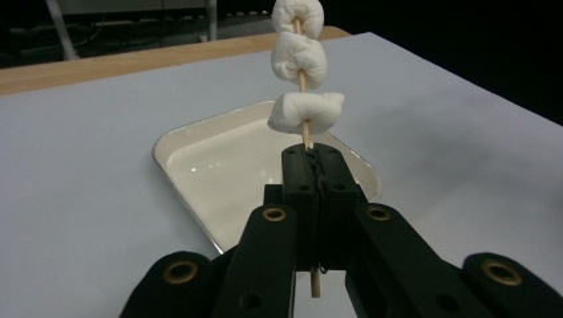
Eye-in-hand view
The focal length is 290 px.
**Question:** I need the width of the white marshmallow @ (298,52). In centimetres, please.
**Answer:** Maybe 2.5 cm.

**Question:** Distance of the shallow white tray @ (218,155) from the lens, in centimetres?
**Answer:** 26.0 cm, roughly.

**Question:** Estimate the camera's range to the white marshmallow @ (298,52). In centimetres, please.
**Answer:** 11.4 cm, roughly.

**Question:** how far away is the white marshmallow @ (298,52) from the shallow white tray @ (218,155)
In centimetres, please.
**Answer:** It's about 16.4 cm.

